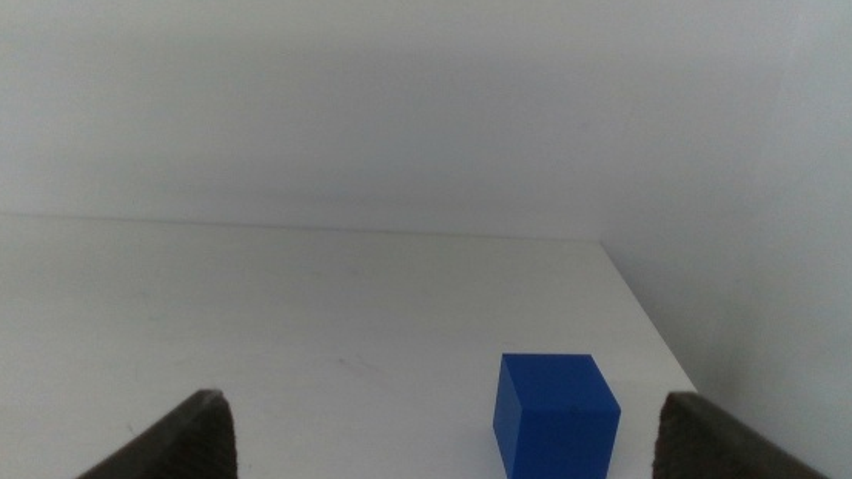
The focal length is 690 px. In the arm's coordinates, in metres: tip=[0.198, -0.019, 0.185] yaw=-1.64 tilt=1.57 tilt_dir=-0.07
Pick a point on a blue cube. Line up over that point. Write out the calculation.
Blue cube: at (552, 421)
Spot straight below the gripper: below the image
Gap right in the image ~ 0.066 m
Gap up in the image ~ 0.186 m
Image right, in the arm's axes = (cos(yaw), sin(yaw)) = (cos(-1.64), sin(-1.64)) = (-0.069, -0.998)
Image up, in the arm's axes = (-sin(yaw), cos(yaw)) = (0.998, -0.069)
Move = gap right * image right + gap up * image up = 0.066 * (-0.069, -0.998) + 0.186 * (0.998, -0.069) = (0.181, -0.079) m
Target = tip + move = (0.198, -0.019) + (0.181, -0.079) = (0.379, -0.098) m
Length of the move = sqrt(0.181**2 + (-0.079)**2) = 0.197 m
Lined up already (within 0.02 m)? 0.197 >= 0.02, so no
